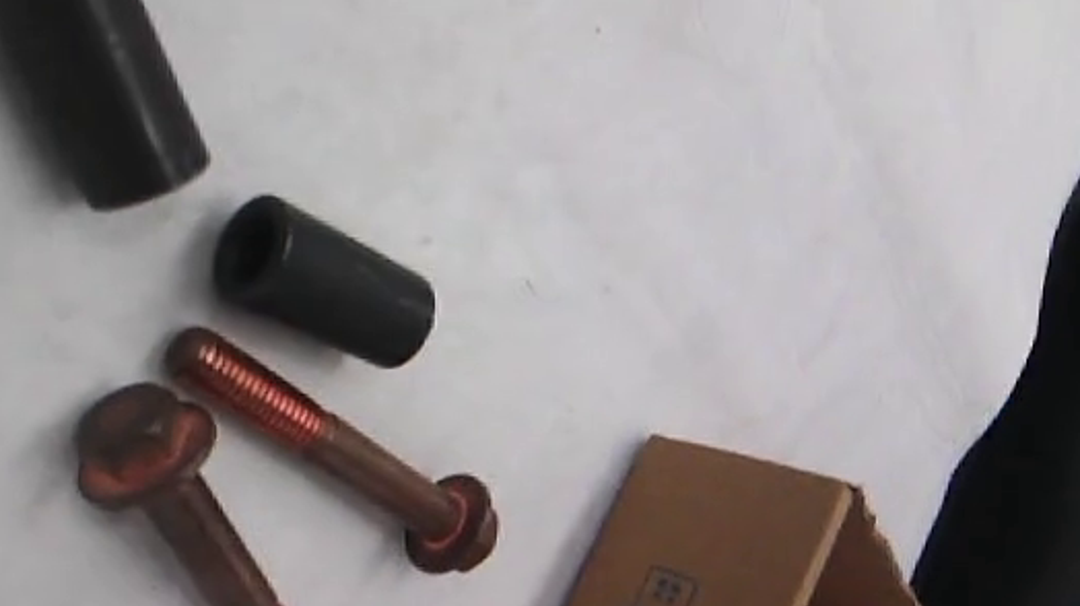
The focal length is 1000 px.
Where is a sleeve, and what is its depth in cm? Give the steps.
Position in the image: (322, 277)
Edges: (222, 235), (426, 337)
Size in the image = √((426 - 222)² + (337 - 235)²) = 228 px
Actual size ≈ 3.7 cm
Distance from the camera = focal length · actual size / size in the image = 1000 · 3.7 / 228 = 16.2 cm
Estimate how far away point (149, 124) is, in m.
0.13
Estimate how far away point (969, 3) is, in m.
0.33
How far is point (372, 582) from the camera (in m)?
0.19
